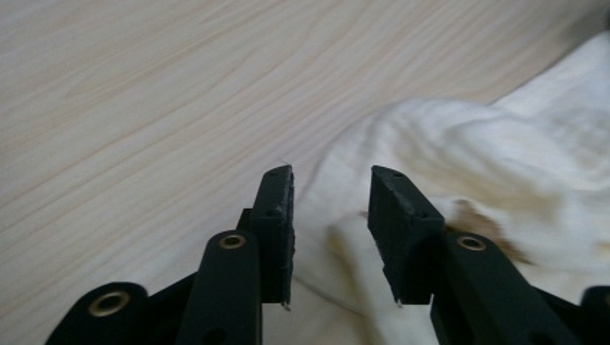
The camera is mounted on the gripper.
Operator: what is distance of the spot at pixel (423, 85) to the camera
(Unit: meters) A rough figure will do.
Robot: ~0.20 m.
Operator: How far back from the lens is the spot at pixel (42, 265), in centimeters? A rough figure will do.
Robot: ~14 cm.
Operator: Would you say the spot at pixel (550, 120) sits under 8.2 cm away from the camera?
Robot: No.
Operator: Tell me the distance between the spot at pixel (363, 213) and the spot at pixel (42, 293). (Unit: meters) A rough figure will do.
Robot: ~0.15 m.
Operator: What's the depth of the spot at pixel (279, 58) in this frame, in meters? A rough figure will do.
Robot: ~0.21 m.
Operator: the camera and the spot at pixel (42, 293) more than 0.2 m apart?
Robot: No.
